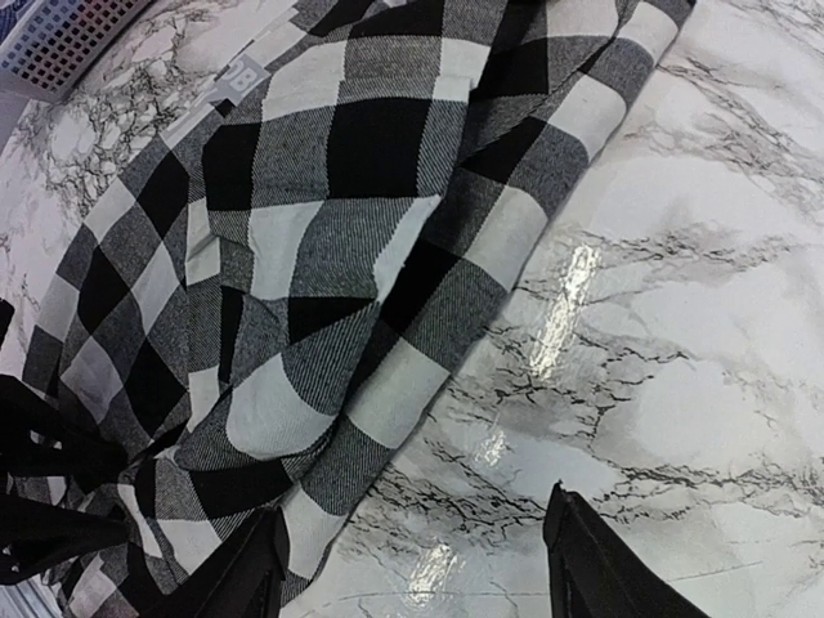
Where's the cloth at (264,301) relative to you, gripper frame, all three ways? Reply in plain English.
Move 2.1 in to the left, 0.7 in up and 3.4 in forward.
